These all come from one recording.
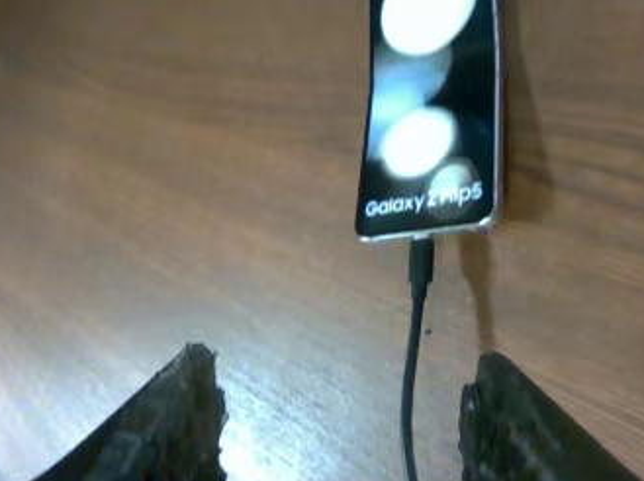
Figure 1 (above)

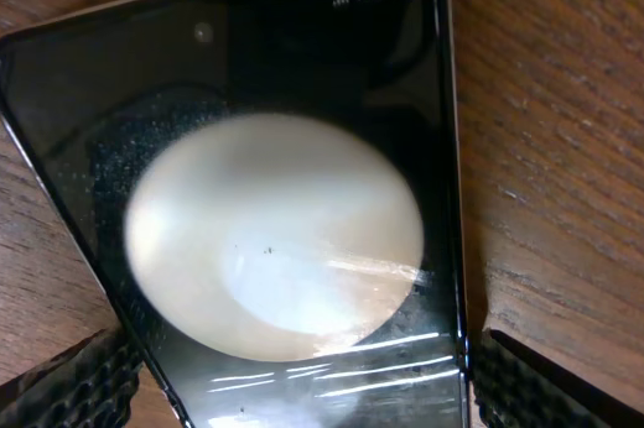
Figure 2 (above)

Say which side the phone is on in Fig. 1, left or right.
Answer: right
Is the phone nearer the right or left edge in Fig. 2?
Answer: left
